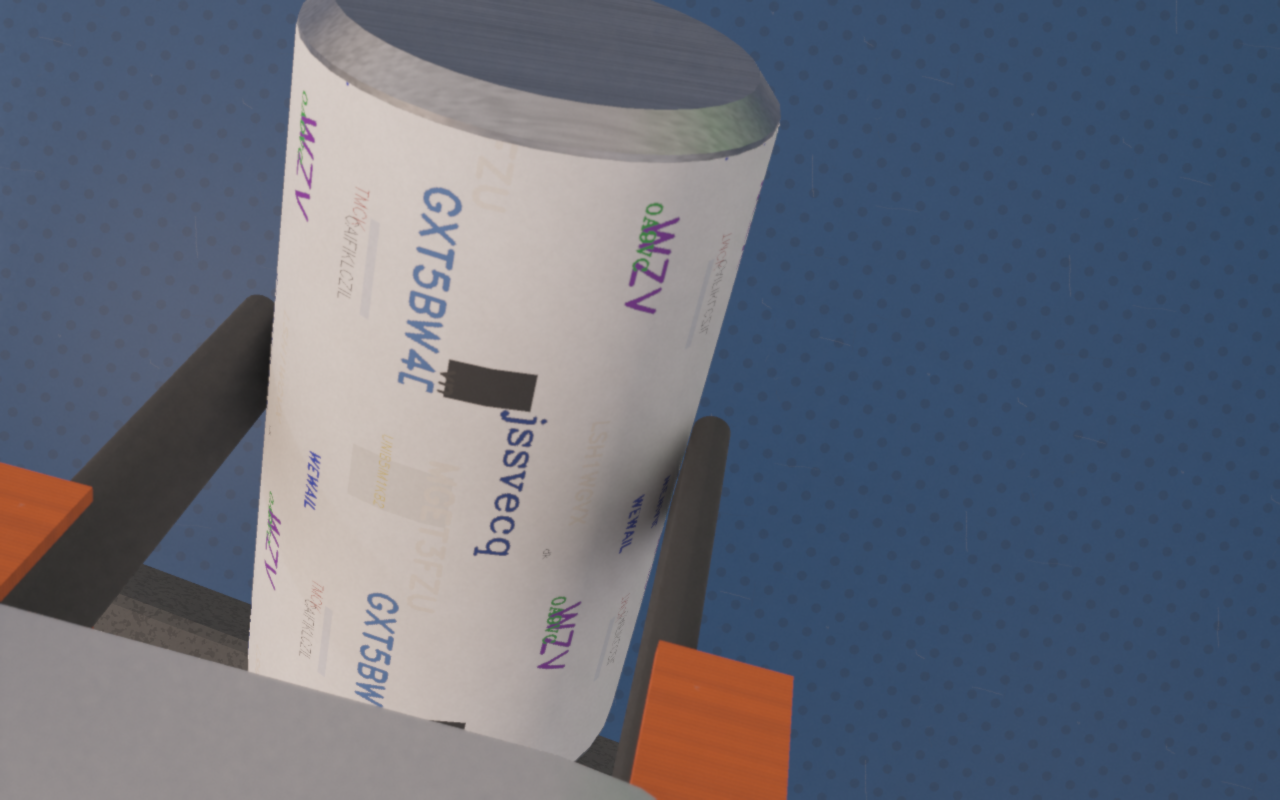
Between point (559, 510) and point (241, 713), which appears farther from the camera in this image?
point (559, 510)

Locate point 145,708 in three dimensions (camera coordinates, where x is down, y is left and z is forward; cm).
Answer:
(2.4, 3.9, 10.0)

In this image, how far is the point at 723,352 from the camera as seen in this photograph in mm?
1098

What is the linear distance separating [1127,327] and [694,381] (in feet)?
3.30

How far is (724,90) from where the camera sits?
0.16m

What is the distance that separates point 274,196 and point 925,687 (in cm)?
71.4

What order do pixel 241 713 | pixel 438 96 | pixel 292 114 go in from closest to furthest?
pixel 241 713 → pixel 438 96 → pixel 292 114

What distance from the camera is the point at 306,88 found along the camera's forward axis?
0.16m

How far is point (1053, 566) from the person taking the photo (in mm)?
1111

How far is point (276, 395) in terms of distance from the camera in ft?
0.60

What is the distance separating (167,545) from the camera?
3.644ft

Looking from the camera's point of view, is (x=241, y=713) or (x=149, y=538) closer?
(x=241, y=713)

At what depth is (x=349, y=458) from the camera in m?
0.17

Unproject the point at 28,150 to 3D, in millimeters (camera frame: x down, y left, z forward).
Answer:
(-215, 527, 1088)

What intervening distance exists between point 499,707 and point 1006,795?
1.04 m

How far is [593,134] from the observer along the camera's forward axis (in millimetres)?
146

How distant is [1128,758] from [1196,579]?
0.559ft
